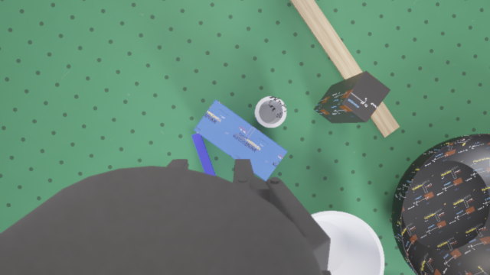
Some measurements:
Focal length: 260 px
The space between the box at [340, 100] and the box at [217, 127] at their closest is 77 mm.
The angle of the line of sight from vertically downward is 3°.
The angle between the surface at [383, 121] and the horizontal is 0°.
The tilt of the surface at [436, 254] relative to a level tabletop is 33°.
